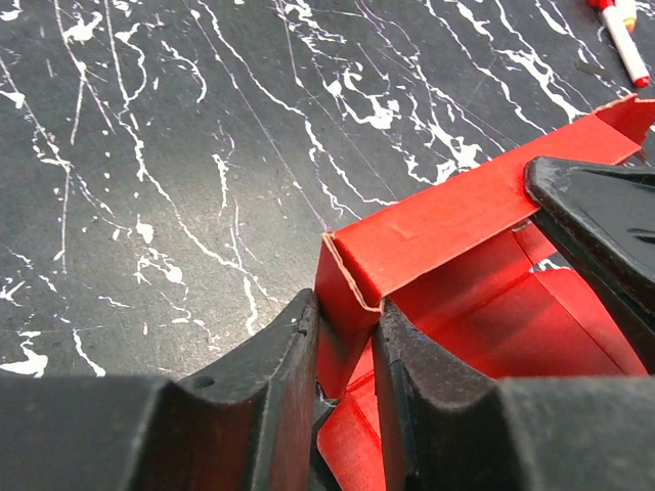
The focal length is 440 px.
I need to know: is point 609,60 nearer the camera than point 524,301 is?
no
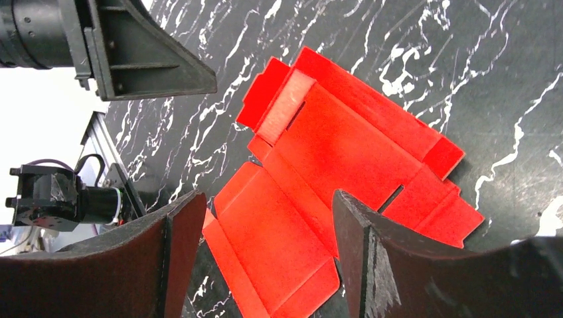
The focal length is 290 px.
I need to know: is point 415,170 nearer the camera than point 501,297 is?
no
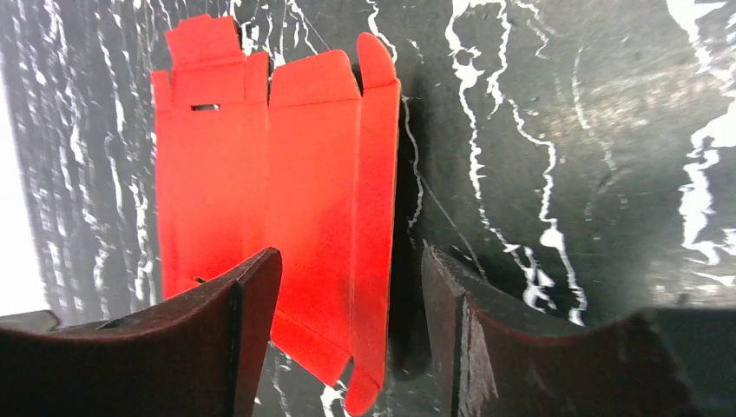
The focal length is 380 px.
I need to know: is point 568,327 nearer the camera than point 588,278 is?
yes
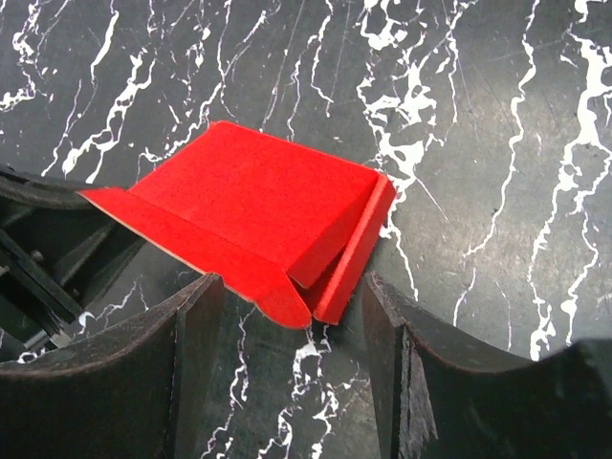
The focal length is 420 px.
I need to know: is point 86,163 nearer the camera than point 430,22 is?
no
